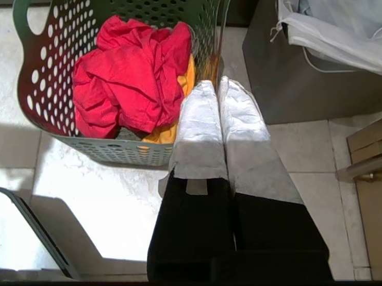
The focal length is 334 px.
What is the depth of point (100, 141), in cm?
43.1
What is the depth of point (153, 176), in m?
0.72
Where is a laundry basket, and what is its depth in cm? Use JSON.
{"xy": [126, 40], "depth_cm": 65.0}
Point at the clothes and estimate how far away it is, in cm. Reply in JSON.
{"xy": [132, 76], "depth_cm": 56.7}
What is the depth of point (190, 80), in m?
0.65
